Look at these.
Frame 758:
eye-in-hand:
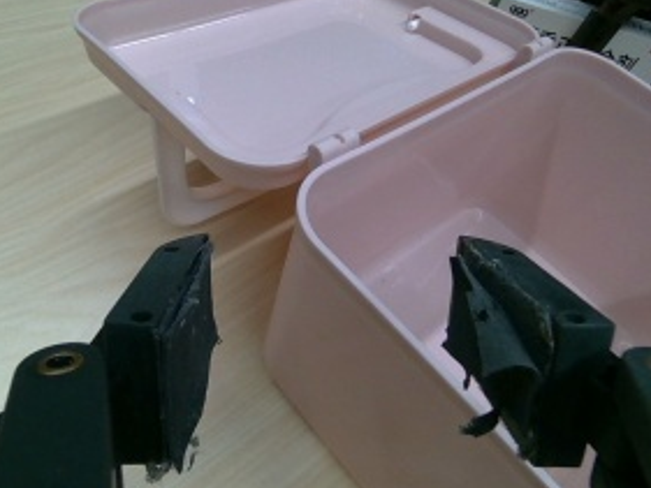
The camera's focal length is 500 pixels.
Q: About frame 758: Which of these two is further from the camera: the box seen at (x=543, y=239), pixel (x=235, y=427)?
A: box seen at (x=543, y=239)
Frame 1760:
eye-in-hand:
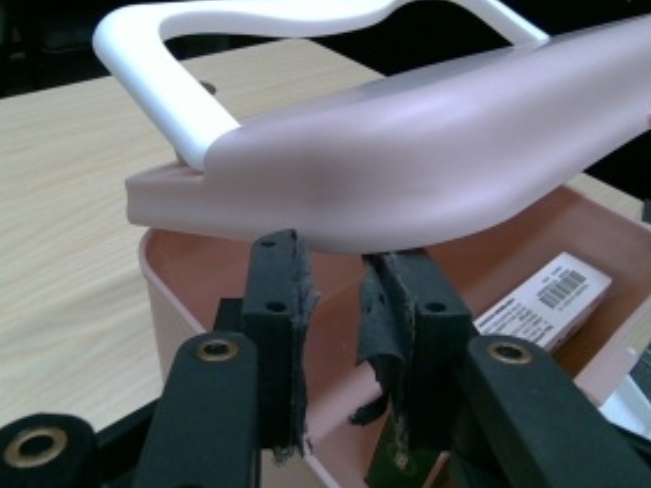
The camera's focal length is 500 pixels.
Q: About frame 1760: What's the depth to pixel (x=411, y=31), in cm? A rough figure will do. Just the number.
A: 129
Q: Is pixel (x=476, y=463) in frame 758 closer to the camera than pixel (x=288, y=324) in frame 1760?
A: no
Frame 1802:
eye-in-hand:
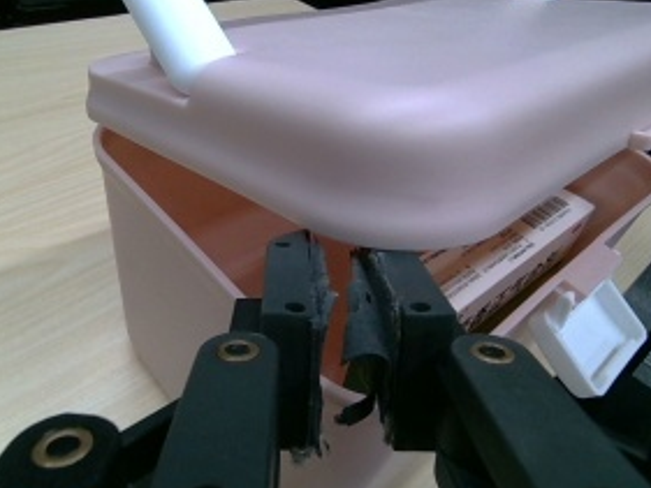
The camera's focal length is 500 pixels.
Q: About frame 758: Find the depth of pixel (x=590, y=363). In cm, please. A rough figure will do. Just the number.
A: 8
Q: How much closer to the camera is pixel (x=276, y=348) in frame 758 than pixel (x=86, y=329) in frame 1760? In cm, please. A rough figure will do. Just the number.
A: 8
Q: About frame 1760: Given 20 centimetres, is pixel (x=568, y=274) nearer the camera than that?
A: no
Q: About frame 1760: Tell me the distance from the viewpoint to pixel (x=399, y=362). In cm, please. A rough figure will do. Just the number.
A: 8
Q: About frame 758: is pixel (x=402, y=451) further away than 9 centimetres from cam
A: yes
